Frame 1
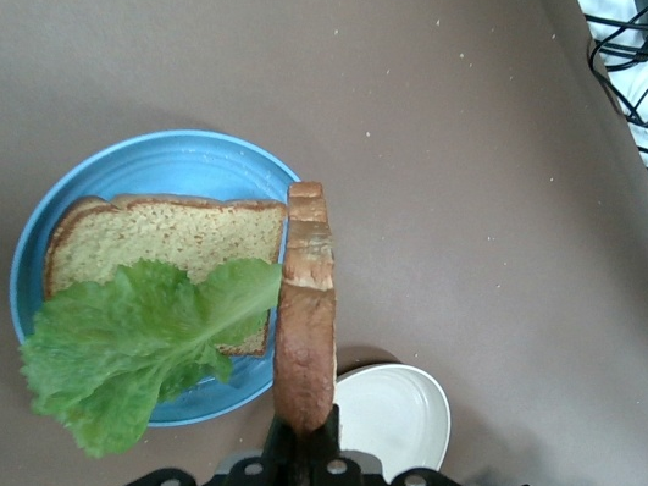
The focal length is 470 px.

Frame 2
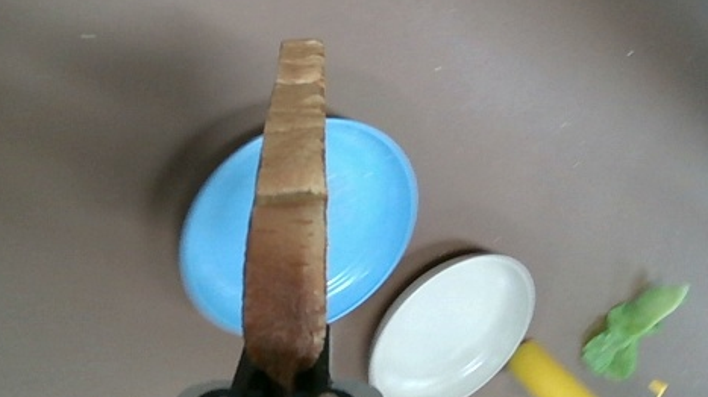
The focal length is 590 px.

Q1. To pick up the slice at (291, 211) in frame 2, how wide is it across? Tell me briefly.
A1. Maybe 1.7 cm.

